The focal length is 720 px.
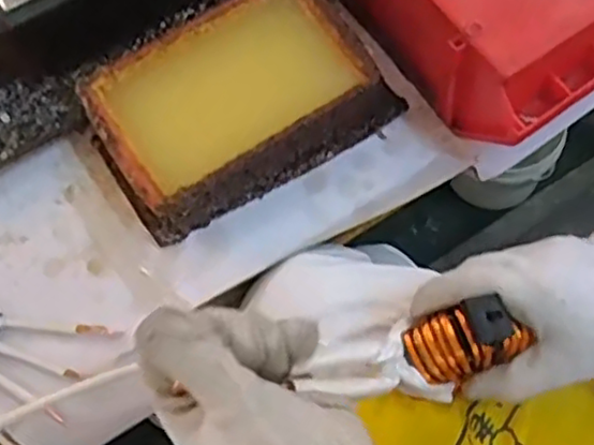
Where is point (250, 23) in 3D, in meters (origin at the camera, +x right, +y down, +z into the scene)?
(-0.035, -0.158, 0.583)

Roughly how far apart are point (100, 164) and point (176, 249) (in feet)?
0.329

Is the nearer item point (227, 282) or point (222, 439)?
point (222, 439)

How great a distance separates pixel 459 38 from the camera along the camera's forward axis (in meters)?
0.501

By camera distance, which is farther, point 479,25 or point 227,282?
point 227,282

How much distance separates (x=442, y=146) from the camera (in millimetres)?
593

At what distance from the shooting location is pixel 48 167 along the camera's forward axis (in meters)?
0.623

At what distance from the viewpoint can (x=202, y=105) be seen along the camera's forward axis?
0.595 metres

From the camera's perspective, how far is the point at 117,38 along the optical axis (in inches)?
26.27

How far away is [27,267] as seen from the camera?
601 millimetres

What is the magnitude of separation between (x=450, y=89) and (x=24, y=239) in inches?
14.17

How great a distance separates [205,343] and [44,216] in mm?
339

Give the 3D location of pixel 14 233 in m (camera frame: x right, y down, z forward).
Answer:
(-0.223, 0.009, 0.611)

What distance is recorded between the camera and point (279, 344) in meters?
0.357

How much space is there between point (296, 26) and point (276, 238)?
0.170 metres

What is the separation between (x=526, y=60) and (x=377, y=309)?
201mm

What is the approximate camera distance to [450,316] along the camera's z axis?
1.342ft

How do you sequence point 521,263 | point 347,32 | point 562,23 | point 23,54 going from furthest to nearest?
point 23,54 > point 347,32 > point 562,23 > point 521,263

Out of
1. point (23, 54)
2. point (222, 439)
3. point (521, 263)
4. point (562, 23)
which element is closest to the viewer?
point (222, 439)

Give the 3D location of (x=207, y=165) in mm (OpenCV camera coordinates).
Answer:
(-70, -45, 594)

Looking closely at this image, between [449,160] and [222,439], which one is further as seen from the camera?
[449,160]

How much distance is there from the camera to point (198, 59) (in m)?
0.588

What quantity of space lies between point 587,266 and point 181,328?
229 mm
